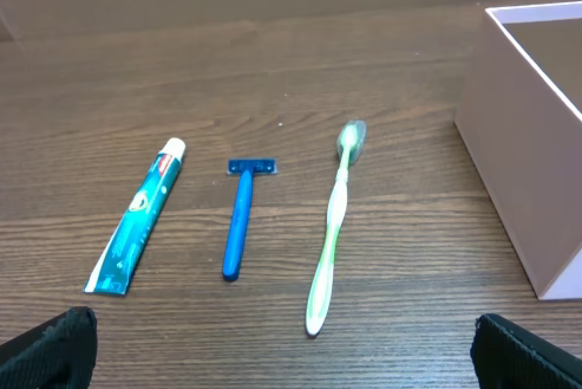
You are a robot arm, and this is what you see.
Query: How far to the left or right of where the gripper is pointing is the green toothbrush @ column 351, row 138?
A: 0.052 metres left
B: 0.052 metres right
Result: B
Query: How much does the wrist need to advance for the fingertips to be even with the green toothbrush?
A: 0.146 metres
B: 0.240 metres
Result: B
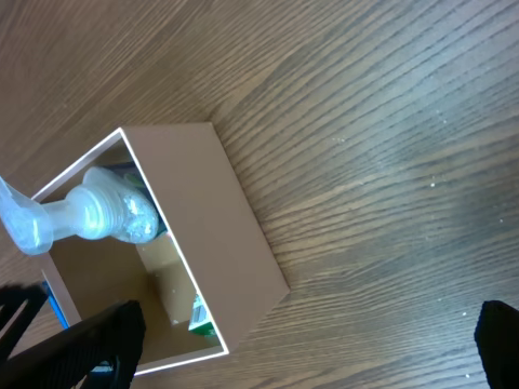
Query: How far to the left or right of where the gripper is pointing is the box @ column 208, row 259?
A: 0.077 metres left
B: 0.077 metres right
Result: A
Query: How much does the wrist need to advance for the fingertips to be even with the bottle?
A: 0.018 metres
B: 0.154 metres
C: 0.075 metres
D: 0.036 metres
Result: B
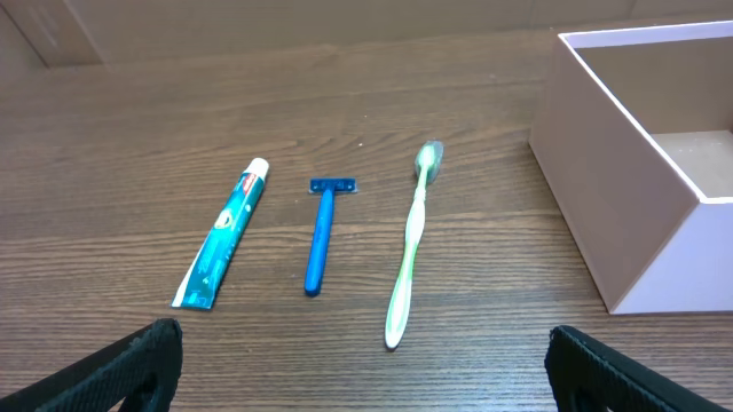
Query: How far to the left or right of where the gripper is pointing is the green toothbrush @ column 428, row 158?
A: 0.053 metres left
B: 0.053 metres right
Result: B
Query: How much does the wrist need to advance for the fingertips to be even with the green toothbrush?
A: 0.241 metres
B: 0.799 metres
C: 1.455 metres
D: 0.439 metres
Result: A
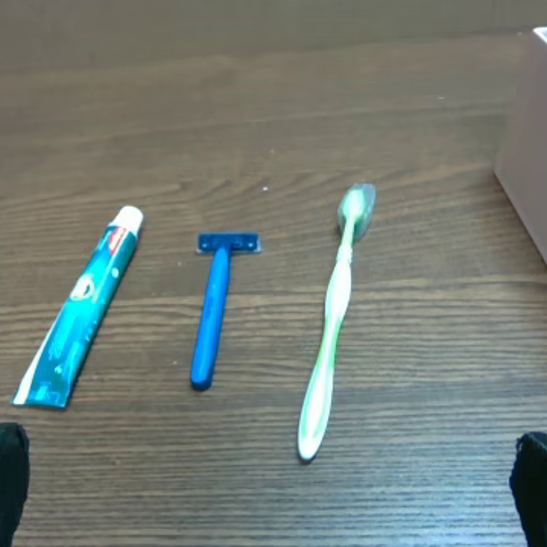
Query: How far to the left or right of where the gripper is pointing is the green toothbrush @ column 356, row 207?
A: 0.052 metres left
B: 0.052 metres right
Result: B
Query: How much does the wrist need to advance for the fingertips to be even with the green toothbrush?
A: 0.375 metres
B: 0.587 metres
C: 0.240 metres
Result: C
